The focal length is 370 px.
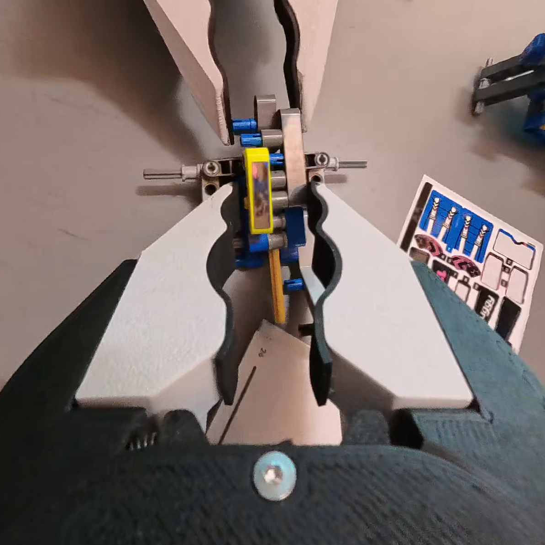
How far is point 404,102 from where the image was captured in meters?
0.199

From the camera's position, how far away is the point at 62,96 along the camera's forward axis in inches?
6.39

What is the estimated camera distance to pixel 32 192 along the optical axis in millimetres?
156

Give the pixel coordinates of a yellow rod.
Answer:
[277, 288]

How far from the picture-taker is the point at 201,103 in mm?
139

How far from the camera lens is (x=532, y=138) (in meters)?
0.213

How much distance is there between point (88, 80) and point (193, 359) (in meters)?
0.161

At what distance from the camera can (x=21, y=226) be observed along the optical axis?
6.08 inches

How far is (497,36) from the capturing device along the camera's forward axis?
0.717 ft

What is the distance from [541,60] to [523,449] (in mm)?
200

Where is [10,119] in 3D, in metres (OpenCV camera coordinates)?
(-0.118, -0.070, 0.157)

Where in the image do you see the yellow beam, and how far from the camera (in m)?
[258,191], 0.131 m

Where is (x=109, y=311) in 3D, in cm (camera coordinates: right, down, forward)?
(-3.5, 0.7, 8.1)

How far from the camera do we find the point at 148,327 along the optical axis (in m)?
0.078
